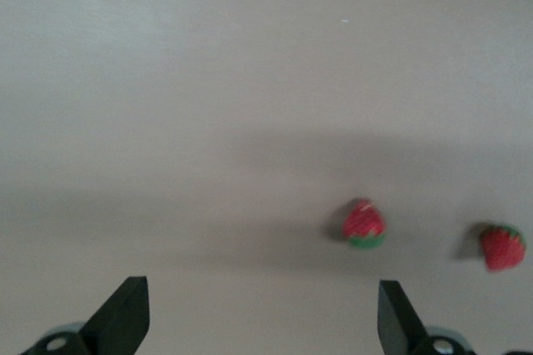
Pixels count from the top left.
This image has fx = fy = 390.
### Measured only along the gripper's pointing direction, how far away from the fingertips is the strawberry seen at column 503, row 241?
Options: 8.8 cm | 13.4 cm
13.4 cm

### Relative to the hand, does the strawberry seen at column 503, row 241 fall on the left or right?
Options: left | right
right

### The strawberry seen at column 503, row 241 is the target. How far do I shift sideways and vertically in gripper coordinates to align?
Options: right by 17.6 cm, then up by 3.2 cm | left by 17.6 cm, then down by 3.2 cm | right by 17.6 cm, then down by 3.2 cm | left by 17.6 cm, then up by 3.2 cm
right by 17.6 cm, then down by 3.2 cm

